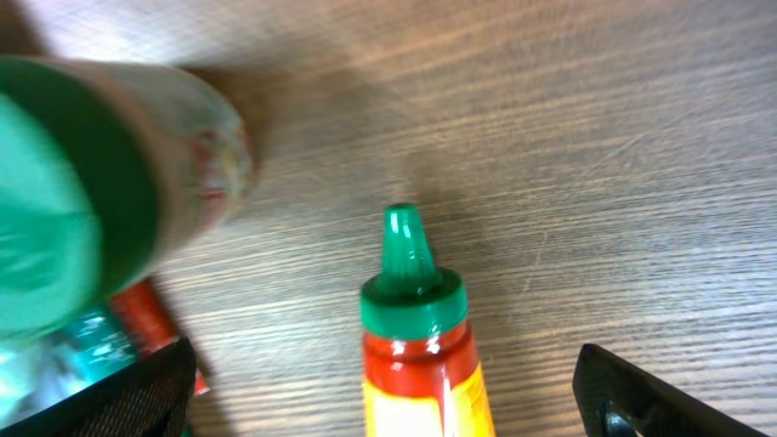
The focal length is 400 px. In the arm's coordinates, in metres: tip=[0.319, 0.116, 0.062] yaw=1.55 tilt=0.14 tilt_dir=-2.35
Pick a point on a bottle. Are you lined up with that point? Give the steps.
Bottle: pixel (425, 387)
Where the gripper would land: (398, 274)
Offset right in the picture ≈ 0.012 m
Offset up in the picture ≈ -0.033 m
Picture right, in the arm's axes = (cos(yaw), sin(yaw)) = (cos(1.55), sin(1.55)) = (0.021, 1.000)
Picture up, in the arm's axes = (-sin(yaw), cos(yaw)) = (-1.000, 0.021)
Move = offset right · picture right + offset up · picture up = 0.012 · (0.021, 1.000) + (-0.033) · (-1.000, 0.021) = (0.033, 0.011) m
Target = tip + move = (0.319, 0.116) + (0.033, 0.011) = (0.352, 0.127) m
Distance to move = √(0.033² + 0.011²) = 0.035 m
Lined up (within 0.02 m)? 0.035 ≥ 0.02, so no
